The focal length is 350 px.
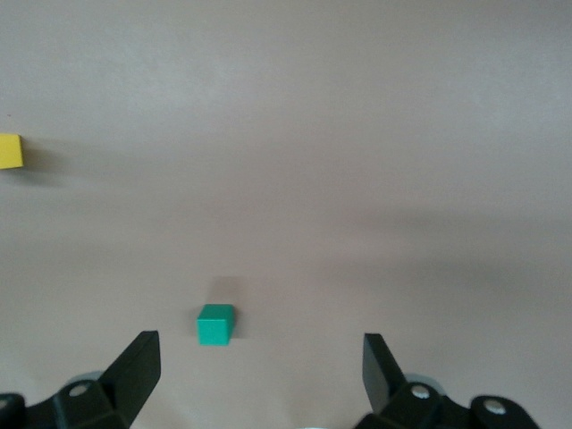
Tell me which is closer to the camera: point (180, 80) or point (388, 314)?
point (180, 80)

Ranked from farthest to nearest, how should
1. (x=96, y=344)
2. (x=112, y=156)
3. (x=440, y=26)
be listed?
(x=96, y=344), (x=112, y=156), (x=440, y=26)

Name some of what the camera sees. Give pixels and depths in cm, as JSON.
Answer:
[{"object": "yellow block", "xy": [10, 150], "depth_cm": 52.5}]

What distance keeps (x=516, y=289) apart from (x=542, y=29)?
1.284ft

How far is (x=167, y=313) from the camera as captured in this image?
60.8 cm

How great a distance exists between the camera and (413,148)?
0.52m

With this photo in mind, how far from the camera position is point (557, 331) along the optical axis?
1.917 feet

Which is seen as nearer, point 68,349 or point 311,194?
point 311,194

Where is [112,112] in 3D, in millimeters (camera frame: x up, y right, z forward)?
(159, -270, 527)

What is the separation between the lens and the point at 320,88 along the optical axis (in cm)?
50.6

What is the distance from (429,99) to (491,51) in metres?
0.10

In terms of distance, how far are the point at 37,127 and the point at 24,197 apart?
0.12 meters

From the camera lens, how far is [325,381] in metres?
0.63

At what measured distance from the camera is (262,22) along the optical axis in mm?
487

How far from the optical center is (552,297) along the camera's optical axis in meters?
0.57

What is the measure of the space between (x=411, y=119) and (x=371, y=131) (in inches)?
2.41

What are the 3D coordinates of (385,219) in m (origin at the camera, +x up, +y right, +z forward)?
(-0.006, 0.155, 0.550)

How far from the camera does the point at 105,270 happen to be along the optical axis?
1.945ft
